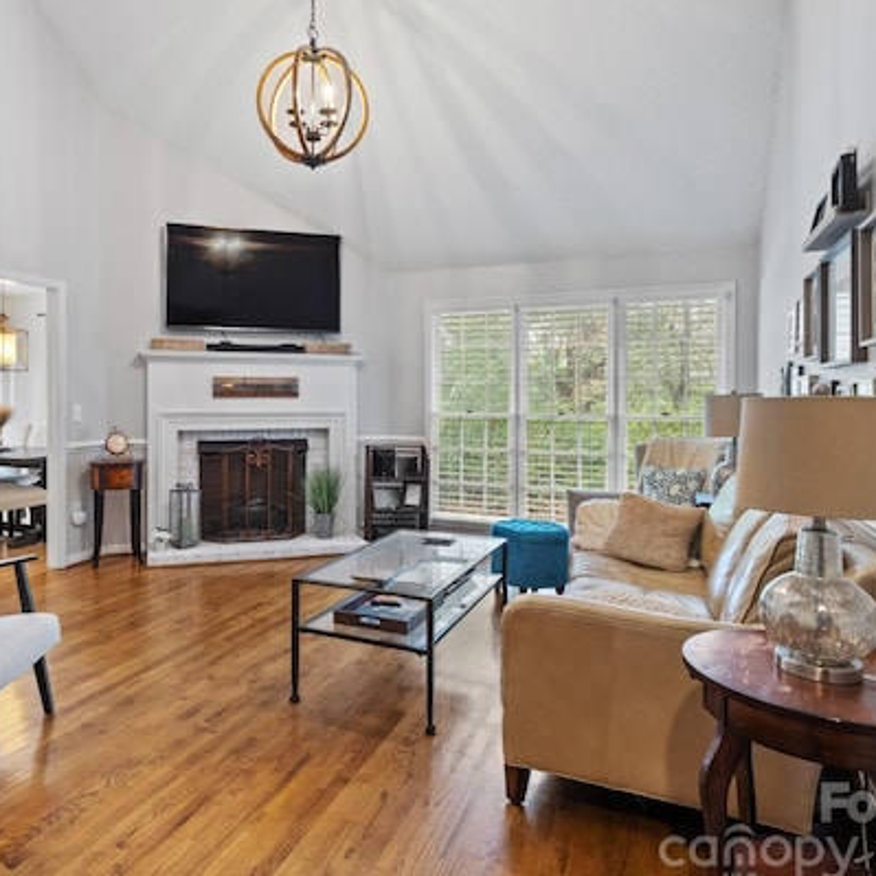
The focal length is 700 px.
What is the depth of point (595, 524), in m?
4.062
